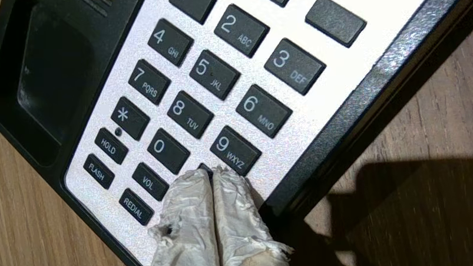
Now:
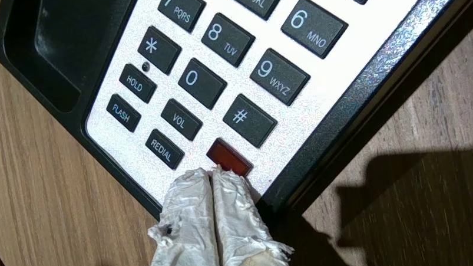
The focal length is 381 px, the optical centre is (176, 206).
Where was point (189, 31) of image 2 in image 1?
[157, 103]
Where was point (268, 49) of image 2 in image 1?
[226, 126]
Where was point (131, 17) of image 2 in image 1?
[104, 87]
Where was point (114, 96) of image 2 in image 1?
[90, 156]
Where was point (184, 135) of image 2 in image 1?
[153, 196]
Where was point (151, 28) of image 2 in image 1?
[122, 98]
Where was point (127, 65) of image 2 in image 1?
[101, 129]
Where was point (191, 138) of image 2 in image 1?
[159, 199]
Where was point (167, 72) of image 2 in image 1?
[137, 139]
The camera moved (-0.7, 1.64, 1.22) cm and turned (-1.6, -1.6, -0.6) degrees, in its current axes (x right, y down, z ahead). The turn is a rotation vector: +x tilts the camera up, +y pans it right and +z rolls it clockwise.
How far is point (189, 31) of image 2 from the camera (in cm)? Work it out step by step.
In image 1: (157, 103)
Lens distortion: small
Corrected for the turn = (157, 103) rotated by (1.6, 1.6, 0.6) degrees = (169, 91)
Disparity in y = 91 − 31 = 60 px
Pixels from centre = 91 − 206 = -115 px
Depth = (focal length × move down − pixels from centre × move ahead) ÷ disparity = (381 × 1.64 − (-115) × 1.22) ÷ 60 = (624.84 − (-140.3)) ÷ 60 = 765.14 ÷ 60 = 12.8 cm
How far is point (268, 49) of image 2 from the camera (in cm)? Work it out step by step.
In image 1: (226, 126)
Lens distortion: small
Corrected for the turn = (226, 126) rotated by (1.6, 1.6, 0.6) degrees = (238, 115)
Disparity in y = 115 − 49 = 66 px
Pixels from centre = 115 − 206 = -91 px
Depth = (focal length × move down − pixels from centre × move ahead) ÷ disparity = (381 × 1.64 − (-91) × 1.22) ÷ 66 = (624.84 − (-111.02)) ÷ 66 = 735.86 ÷ 66 = 11.1 cm
